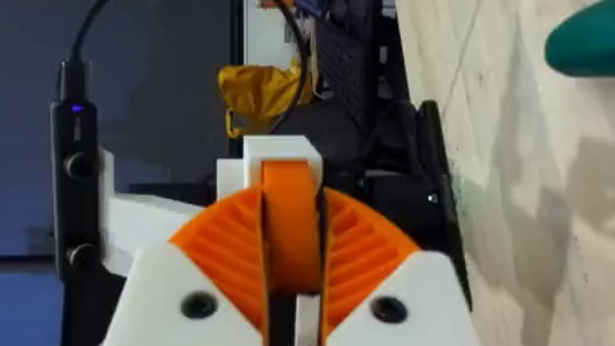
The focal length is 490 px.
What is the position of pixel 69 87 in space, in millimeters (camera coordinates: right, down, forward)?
(-158, -57, 318)

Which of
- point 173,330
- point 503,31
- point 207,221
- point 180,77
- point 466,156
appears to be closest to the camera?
point 173,330

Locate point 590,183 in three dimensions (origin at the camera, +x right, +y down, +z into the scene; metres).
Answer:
(0.144, 0.005, 0.258)

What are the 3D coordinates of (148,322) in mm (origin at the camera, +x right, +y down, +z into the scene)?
(-35, 33, 106)

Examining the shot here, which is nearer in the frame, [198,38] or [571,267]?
[571,267]

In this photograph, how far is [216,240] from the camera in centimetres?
13.5

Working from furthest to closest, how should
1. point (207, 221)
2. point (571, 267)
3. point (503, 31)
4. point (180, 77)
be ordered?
point (180, 77) → point (503, 31) → point (571, 267) → point (207, 221)

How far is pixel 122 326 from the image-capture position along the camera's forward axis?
0.106m

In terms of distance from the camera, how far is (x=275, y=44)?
2182mm

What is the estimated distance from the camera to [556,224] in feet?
0.940

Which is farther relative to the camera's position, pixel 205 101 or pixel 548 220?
pixel 205 101

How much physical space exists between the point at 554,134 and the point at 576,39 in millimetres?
79

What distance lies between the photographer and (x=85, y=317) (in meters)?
1.687

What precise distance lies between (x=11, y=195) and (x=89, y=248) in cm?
180.7

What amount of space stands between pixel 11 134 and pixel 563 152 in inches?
81.30

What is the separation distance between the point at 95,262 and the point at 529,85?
1.006ft

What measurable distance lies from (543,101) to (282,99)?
154.0 cm

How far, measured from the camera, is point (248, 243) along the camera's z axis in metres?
0.135

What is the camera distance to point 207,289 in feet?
0.379

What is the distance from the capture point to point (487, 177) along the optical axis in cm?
37.0

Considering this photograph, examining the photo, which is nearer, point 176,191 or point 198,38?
point 176,191

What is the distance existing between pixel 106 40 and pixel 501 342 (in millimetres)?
2124

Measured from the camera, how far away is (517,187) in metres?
0.327
